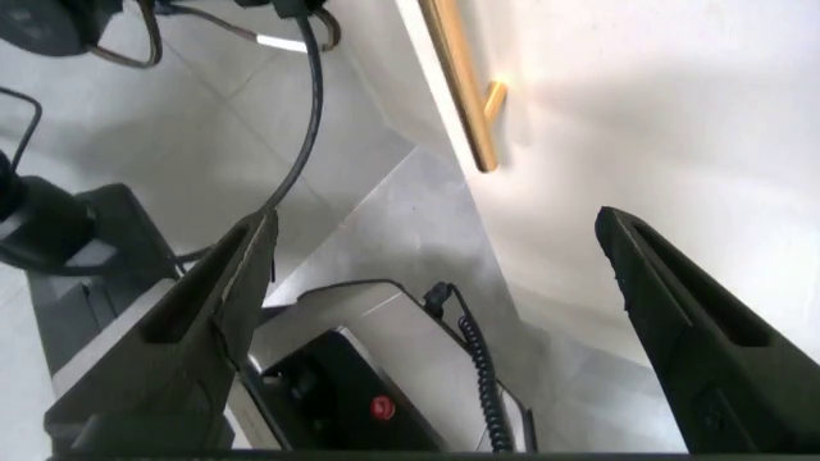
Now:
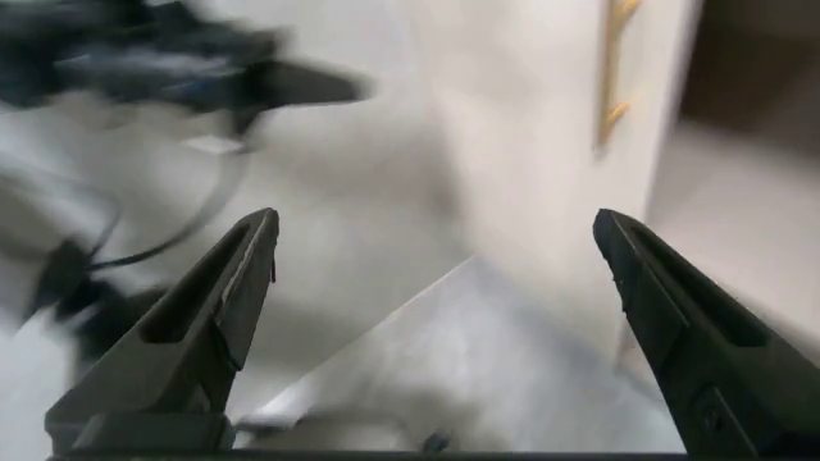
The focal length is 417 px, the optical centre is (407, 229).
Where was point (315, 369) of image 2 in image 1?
[304, 254]
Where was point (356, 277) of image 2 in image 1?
[311, 153]
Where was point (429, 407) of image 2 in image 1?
[418, 267]
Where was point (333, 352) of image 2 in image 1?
[316, 235]
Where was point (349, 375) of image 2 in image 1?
[336, 253]
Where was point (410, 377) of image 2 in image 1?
[395, 241]
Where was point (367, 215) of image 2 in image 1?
[295, 80]
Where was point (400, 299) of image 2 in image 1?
[369, 165]
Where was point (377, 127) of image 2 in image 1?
out of view
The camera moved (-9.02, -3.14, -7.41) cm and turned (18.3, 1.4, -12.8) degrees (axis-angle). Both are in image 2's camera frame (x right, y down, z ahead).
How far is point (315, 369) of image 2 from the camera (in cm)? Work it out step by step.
Match in image 1: (304, 254)
Lens distortion: small
Corrected for the turn = (304, 254) rotated by (-18.3, -1.4, 12.8) degrees = (267, 367)
Shift in x = 267 − 315 = -48 px
Pixels from centre = 267 − 407 = -140 px
Depth = (focal length × move right − pixels from centre × move ahead) ÷ shift = (417 × (-9.02) − (-140) × (-7.41)) ÷ (-48) = (-3761.34 − 1037.4) ÷ (-48) = -4798.74 ÷ (-48) = 100.0 cm
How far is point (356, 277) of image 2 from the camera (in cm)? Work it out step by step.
Match in image 1: (311, 153)
Lens distortion: small
Corrected for the turn = (311, 153) rotated by (-18.3, -1.4, 12.8) degrees = (306, 266)
Shift in x = 306 − 356 = -50 px
Pixels from centre = 306 − 407 = -101 px
Depth = (focal length × move right − pixels from centre × move ahead) ÷ shift = (417 × (-9.02) − (-101) × (-7.41)) ÷ (-50) = (-3761.34 − 748.41) ÷ (-50) = -4509.75 ÷ (-50) = 90.2 cm
